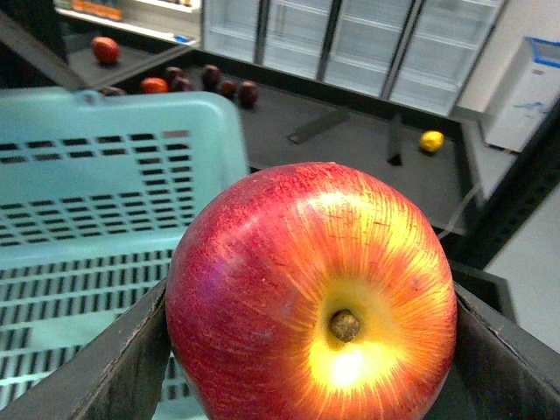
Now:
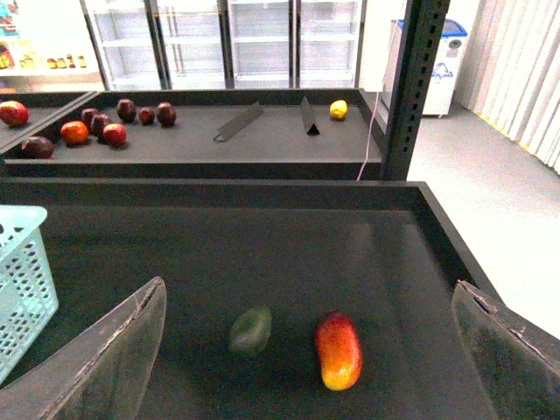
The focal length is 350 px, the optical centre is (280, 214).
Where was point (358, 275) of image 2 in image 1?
hidden
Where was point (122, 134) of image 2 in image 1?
hidden
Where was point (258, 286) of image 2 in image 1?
hidden
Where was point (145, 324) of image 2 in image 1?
on the gripper
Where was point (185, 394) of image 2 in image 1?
out of view
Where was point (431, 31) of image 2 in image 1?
out of view
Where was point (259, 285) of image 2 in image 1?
hidden
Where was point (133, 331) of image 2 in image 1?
on the gripper
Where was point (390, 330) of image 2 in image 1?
out of view
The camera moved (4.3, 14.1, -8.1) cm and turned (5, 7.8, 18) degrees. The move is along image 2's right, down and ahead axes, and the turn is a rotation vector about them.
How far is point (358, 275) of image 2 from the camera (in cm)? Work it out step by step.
Match in image 1: hidden, so can't triangulate
Depth by eye ≈ 67.5 cm
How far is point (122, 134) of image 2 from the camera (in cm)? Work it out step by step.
Match in image 1: hidden, so can't triangulate
Depth by eye ≈ 118.7 cm
